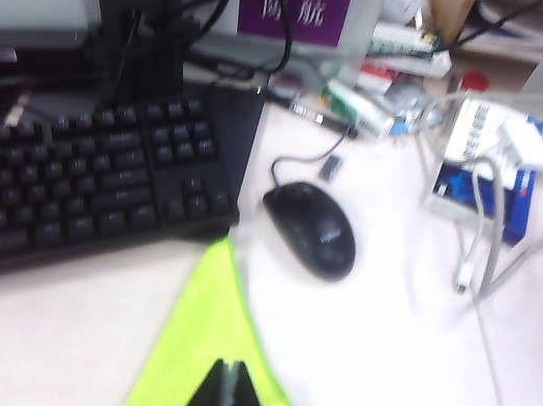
* **tool tip to the black keyboard @ column 97, row 180 along axis:** 29 cm
* **the black mouse @ column 315, row 228 left-right relation to gripper:** right
* **the black keyboard @ column 97, row 180 L-R distance from jaws:** left: 15 cm
* **the black mouse @ column 315, row 228 forward separation from fingertips along the gripper's pointing direction:** 28 cm
